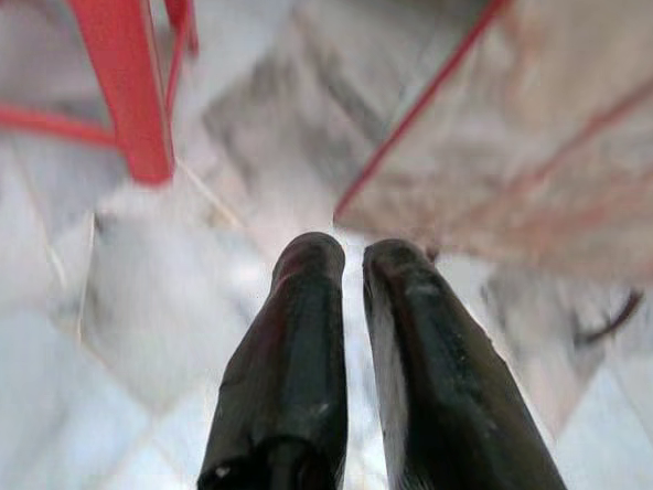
From this vantage point, how far off is the point at (479, 192)? Use a full sentence.
The point at (479, 192) is at a depth of 18.8 inches.
Hey, which is nearer the camera, the point at (54, 113) or the point at (360, 191)? Use a full sentence.
Between the point at (54, 113) and the point at (360, 191), the one more in the foreground is the point at (360, 191).
Determine whether the point at (46, 353) is positioned farther from the camera than the point at (316, 168).
No
Could you estimate how far the point at (308, 243) is from the camera? Use a full sentence.
Along the camera's viewing axis, the point at (308, 243) is 3.6 inches out.
Estimate the camera's range to the point at (209, 139). Use a full sentence.
Along the camera's viewing axis, the point at (209, 139) is 33.4 inches out.
Give the 3D distance separating the point at (479, 192) and the point at (209, 139). Use a full sentence.
The distance from the point at (479, 192) to the point at (209, 139) is 22.0 inches.
